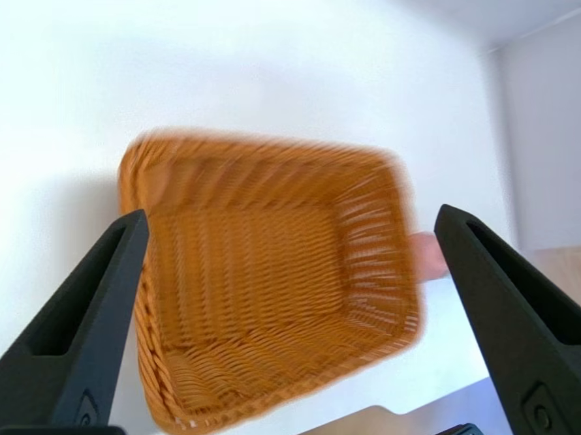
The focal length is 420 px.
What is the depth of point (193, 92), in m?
0.416
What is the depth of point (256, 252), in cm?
41.7
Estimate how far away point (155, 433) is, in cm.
33.9
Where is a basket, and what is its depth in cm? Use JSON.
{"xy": [267, 274], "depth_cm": 42.1}
